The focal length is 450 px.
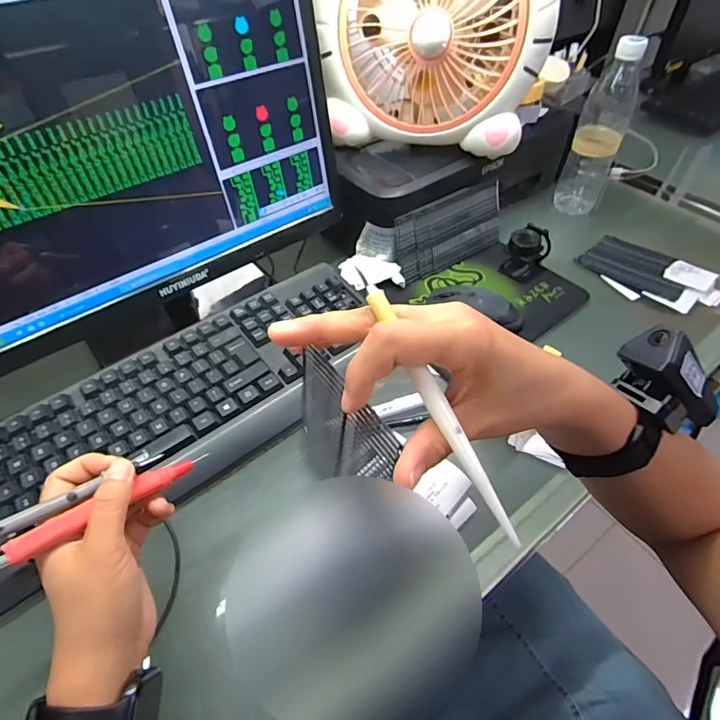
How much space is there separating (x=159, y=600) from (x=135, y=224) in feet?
1.881

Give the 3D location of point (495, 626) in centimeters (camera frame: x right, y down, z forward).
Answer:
(16.4, 32.4, 54.3)

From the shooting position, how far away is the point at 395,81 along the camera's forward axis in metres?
0.610

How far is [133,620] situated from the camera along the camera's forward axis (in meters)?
0.272

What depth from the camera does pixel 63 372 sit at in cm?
53.6

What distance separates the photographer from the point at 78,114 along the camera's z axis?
1.203 ft

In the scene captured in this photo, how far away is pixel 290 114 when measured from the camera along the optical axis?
0.478 meters

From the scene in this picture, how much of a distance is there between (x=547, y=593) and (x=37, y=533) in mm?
576

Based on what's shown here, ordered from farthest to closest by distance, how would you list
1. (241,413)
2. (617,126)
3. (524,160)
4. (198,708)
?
(524,160), (617,126), (241,413), (198,708)

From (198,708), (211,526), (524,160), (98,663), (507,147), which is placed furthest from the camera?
(524,160)

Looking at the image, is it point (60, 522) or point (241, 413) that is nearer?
point (60, 522)

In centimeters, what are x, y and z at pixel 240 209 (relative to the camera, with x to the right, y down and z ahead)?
(-13.2, -16.6, 49.4)

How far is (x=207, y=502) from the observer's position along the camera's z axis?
403mm

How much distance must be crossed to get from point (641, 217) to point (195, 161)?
30.13 inches

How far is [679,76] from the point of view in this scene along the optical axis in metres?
1.156

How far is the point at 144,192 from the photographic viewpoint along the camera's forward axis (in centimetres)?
43.7

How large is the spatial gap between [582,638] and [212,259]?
1.990 ft

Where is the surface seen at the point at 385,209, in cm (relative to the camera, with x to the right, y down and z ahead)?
(3.0, -18.1, 53.9)

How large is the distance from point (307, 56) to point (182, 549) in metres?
0.485

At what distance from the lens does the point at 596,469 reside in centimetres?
28.2

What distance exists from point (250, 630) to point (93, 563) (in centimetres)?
13.7

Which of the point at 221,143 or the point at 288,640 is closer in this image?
the point at 288,640

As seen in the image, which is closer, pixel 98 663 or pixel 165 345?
pixel 98 663
